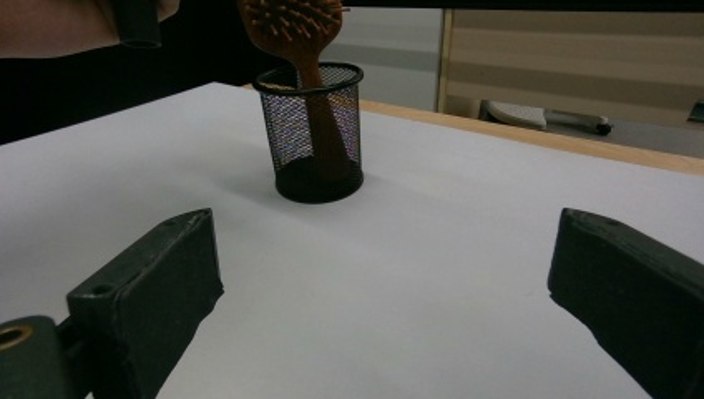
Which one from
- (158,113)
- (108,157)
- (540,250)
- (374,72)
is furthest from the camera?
(374,72)

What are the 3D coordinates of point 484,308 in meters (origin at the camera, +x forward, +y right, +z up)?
(0.211, 0.078, -0.064)

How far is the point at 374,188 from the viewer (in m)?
0.329

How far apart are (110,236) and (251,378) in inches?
7.24

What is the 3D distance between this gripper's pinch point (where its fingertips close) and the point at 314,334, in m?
0.115

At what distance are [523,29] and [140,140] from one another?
127.6 cm

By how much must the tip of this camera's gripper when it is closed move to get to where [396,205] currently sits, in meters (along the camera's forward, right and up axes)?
(0.193, 0.029, 0.001)

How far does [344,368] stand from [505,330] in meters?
0.090

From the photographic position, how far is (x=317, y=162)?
0.297 metres

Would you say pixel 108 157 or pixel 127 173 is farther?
pixel 108 157

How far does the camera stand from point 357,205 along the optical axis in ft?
1.010

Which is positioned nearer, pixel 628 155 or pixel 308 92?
pixel 308 92

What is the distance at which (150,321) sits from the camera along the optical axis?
63mm

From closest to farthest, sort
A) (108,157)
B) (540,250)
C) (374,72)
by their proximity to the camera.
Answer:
1. (540,250)
2. (108,157)
3. (374,72)

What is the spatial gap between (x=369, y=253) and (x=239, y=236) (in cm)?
10.1

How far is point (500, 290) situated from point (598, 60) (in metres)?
1.288

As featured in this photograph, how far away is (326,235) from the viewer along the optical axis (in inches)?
10.81

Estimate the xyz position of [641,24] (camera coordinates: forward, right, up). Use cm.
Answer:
(106.0, 85.9, 51.7)

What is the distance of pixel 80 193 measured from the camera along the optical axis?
0.343 meters

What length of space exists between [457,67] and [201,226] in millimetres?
1530

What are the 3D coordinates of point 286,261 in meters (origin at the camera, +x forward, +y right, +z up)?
(0.252, -0.045, -0.044)

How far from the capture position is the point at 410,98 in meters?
1.577

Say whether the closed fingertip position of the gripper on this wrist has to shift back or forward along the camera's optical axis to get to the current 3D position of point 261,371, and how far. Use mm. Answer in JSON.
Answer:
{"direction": "forward", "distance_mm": 70}

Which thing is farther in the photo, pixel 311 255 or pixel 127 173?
pixel 127 173

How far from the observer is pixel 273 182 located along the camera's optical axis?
0.347 meters

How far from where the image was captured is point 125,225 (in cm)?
29.7

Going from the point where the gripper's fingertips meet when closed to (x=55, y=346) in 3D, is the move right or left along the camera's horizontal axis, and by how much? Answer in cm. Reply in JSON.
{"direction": "left", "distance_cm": 5.1}
